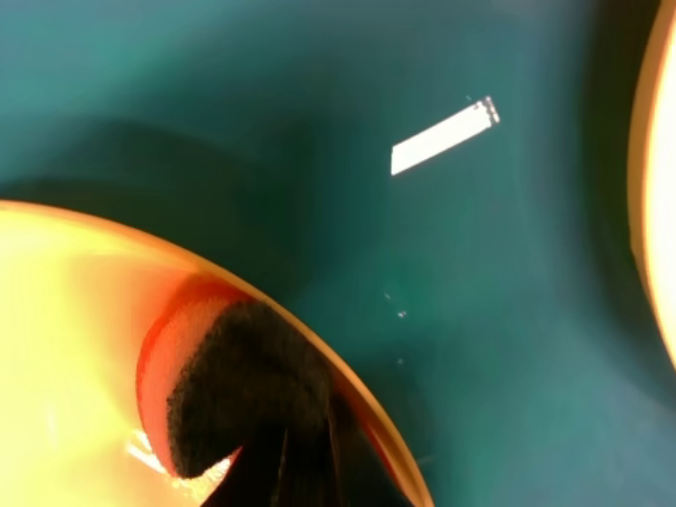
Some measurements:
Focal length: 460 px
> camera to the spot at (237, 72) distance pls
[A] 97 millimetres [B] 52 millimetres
A
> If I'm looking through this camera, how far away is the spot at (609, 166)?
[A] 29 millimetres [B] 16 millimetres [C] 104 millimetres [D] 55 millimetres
C
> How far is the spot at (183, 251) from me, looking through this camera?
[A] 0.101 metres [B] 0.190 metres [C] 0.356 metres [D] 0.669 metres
A
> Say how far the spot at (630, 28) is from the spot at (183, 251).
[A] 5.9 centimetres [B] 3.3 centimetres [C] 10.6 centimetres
C
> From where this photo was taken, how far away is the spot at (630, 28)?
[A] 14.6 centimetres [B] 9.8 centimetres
B
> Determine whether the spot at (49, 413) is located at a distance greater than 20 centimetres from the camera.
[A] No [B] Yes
A
